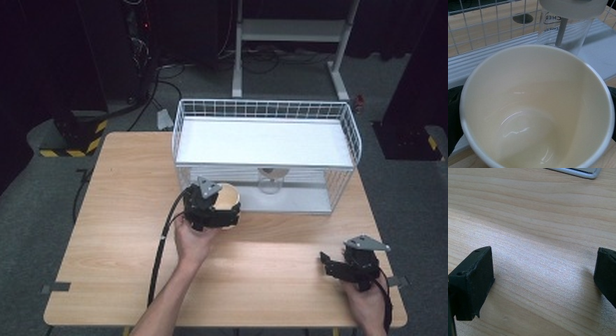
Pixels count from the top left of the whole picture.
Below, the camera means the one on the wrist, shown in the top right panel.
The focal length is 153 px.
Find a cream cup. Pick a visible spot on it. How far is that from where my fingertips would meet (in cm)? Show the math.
Where the fingertips would meet: pixel (530, 94), depth ≈ 11.4 cm
Cream cup: pixel (537, 112), depth ≈ 13.3 cm
Forward = object depth - fingertip depth = 13.3 - 11.4 = 1.9 cm
Right of the fingertips ≈ 0.8 cm
Down from the fingertips ≈ 1.7 cm
Total distance = √(forward² + right² + down²) = √(1.9² + 0.8² + 1.7²) = 2.7 cm
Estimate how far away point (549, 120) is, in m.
0.127
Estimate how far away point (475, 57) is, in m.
0.255
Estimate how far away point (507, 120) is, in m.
0.127
